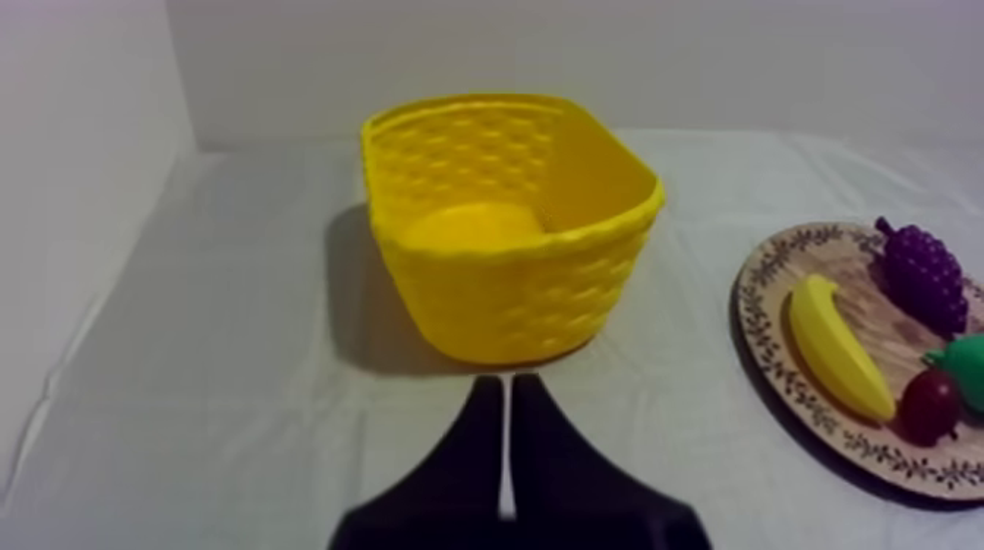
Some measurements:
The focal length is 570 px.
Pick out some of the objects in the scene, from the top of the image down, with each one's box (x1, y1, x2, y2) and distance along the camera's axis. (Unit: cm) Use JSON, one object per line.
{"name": "yellow plastic basket", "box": [362, 94, 665, 364], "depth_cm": 34.3}
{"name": "dark red toy fruit", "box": [876, 218, 968, 339], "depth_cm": 40.0}
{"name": "round patterned plate", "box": [734, 224, 984, 502], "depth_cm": 28.5}
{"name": "yellow toy banana", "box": [789, 274, 896, 423], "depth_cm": 34.0}
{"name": "green toy fruit", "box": [924, 335, 984, 414], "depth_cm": 32.8}
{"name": "dark red toy fruit", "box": [899, 369, 961, 446], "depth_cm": 29.6}

